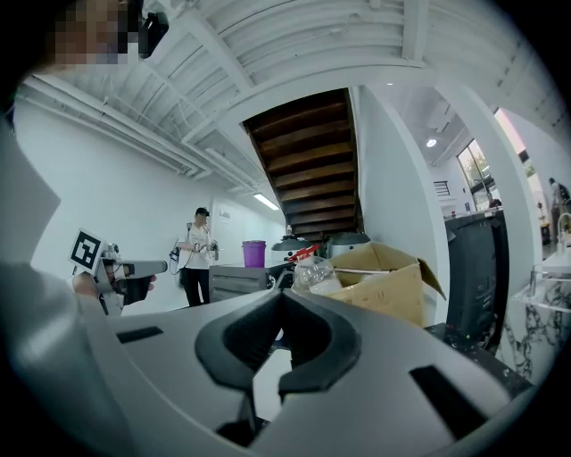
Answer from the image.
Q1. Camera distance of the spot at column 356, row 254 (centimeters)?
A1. ~91.3 centimeters

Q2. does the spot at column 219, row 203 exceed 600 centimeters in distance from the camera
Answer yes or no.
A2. no

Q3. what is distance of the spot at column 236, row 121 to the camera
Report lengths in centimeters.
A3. ~127.5 centimeters

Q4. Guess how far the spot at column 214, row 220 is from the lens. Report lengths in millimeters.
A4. ~2560 millimeters

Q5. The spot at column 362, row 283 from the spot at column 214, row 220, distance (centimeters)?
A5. ~273.8 centimeters

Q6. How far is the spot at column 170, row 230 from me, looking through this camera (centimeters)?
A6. ~173.7 centimeters

